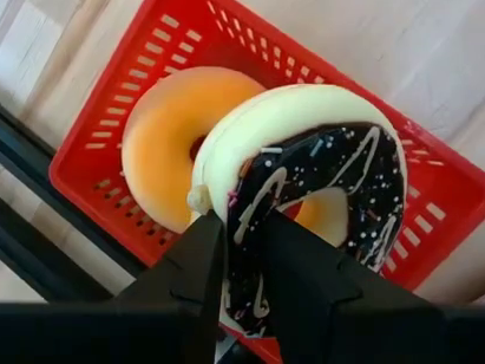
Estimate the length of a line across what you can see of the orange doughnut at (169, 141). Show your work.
Physical span ≈ 7.3 cm
Edge pixels: (139, 205), (215, 68)
Apparent span = √((215 − 139)² + (205 − 68)²) = 157 px
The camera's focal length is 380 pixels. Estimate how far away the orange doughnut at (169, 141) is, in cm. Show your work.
Distance from the camera = focal length × physical span ÷ apparent span = 380 × 7.3 ÷ 157 = 17.7 cm
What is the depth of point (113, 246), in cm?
22.3
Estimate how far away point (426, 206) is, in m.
0.152
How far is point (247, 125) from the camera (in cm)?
9.8
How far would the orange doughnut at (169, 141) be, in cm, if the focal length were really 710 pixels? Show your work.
Distance from the camera = focal length × physical span ÷ apparent span = 710 × 7.3 ÷ 157 = 33.0 cm
